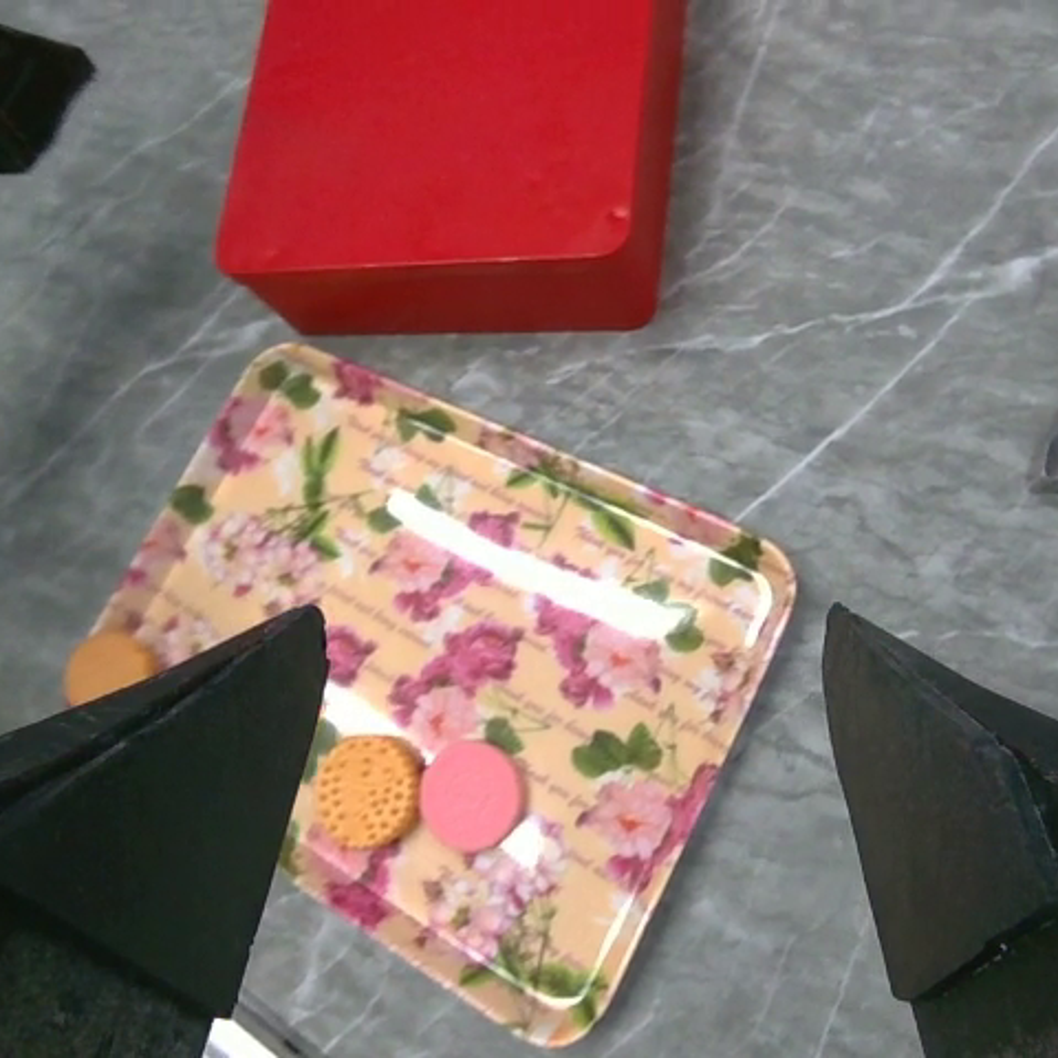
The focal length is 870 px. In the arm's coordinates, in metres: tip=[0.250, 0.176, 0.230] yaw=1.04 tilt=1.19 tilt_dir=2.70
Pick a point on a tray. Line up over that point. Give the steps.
Tray: pixel (516, 596)
Going straight down, the gripper lands at: (719, 727)
Error right in the picture ~ -0.087 m
Error up in the picture ~ 0.058 m
Picture right, in the arm's axes = (cos(yaw), sin(yaw)) = (cos(1.04), sin(1.04)) = (0.506, 0.862)
Picture up, in the arm's axes = (-sin(yaw), cos(yaw)) = (-0.862, 0.506)
Move = error right * picture right + error up * picture up = -0.087 * (0.506, 0.862) + 0.058 * (-0.862, 0.506) = (-0.094, -0.046) m
New position = tip + move = (0.250, 0.176) + (-0.094, -0.046) = (0.156, 0.130) m
Distance to move = sqrt((-0.094)**2 + (-0.046)**2) = 0.105 m
Lined up before moving (within 0.02 m)? 0.105 >= 0.02, so no
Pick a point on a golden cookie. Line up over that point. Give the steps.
Golden cookie: pixel (369, 772)
Going straight down, the gripper lands at: (719, 727)
Error right in the picture ~ -0.146 m
Error up in the picture ~ -0.017 m
Picture right, in the arm's axes = (cos(yaw), sin(yaw)) = (cos(1.04), sin(1.04)) = (0.506, 0.862)
Picture up, in the arm's axes = (-sin(yaw), cos(yaw)) = (-0.862, 0.506)
Move = error right * picture right + error up * picture up = -0.146 * (0.506, 0.862) + (-0.017) * (-0.862, 0.506) = (-0.059, -0.134) m
New position = tip + move = (0.250, 0.176) + (-0.059, -0.134) = (0.191, 0.042) m
Distance to move = sqrt((-0.059)**2 + (-0.134)**2) = 0.146 m
Lined up before moving (within 0.02 m)? 0.146 >= 0.02, so no
